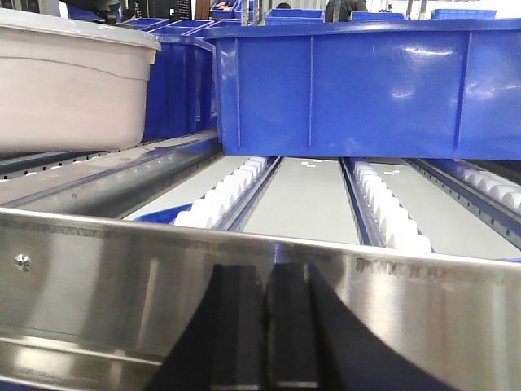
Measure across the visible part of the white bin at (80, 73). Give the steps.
True size ~ 14.7 cm
Edges: (80, 21), (80, 150)
Size in the image = 150 - 21 = 129 px
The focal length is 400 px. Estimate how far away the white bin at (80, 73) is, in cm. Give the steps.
Depth = focal length * true size / size in the image = 400 * 14.7 / 129 = 45.6 cm
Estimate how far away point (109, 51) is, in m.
0.477
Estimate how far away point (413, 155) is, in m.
0.530
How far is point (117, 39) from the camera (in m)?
0.466
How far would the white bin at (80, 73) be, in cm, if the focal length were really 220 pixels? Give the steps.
Depth = focal length * true size / size in the image = 220 * 14.7 / 129 = 25.1 cm
